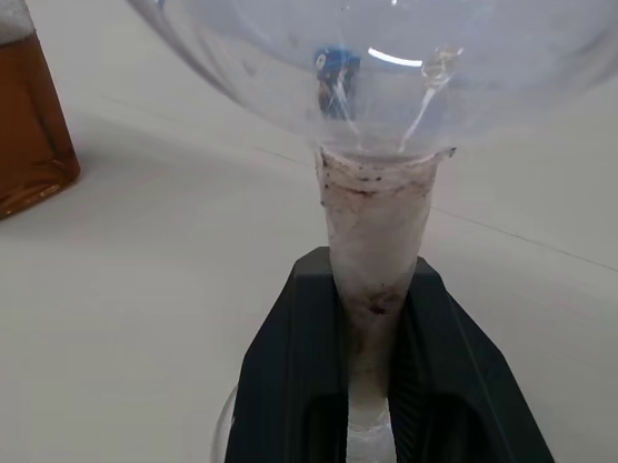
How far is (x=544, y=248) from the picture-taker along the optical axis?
0.183m

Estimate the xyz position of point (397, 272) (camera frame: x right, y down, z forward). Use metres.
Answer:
(0.013, 0.006, 0.066)

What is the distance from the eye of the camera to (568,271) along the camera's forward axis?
0.173 m

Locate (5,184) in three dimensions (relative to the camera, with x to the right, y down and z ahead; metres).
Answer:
(-0.132, -0.020, 0.187)

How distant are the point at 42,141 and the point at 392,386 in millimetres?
190

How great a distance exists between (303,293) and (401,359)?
19 mm

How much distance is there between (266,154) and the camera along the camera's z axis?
0.774 ft

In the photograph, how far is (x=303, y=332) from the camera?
0.211ft

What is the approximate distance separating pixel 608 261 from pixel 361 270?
0.532 feet

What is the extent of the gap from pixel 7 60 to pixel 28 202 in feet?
0.204

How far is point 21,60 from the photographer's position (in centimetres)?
17.7

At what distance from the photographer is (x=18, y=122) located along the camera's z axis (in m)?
0.182

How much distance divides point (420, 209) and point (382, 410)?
1.62 inches

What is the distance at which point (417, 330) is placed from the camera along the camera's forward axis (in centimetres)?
6.7

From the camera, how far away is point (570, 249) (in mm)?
183

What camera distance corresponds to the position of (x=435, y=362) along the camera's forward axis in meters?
0.062

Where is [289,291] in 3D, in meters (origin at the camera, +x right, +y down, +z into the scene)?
(-0.003, 0.010, 0.073)

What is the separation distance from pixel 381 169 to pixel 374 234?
0.033 feet
